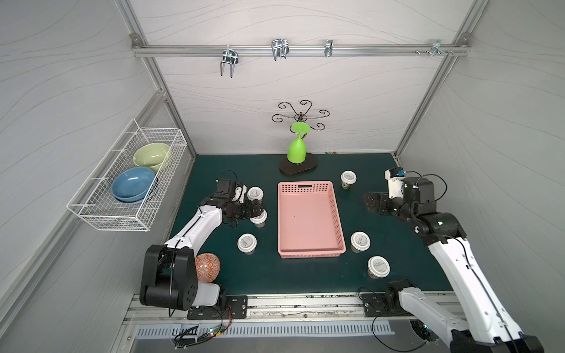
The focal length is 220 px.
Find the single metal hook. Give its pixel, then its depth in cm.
(328, 50), 79.7 cm
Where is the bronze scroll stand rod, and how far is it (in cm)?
(303, 119), 93.9 cm
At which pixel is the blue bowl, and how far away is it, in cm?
(132, 185), 66.4 cm
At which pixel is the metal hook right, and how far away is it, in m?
(436, 47), 0.782 m
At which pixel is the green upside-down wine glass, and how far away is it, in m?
(296, 149), 0.924 m
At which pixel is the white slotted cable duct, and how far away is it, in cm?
(280, 328), 71.4 cm
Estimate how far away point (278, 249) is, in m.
0.802
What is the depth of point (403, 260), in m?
0.786
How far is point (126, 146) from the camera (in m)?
0.711
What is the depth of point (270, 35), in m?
0.813
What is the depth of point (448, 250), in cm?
45.1
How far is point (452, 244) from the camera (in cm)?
45.6
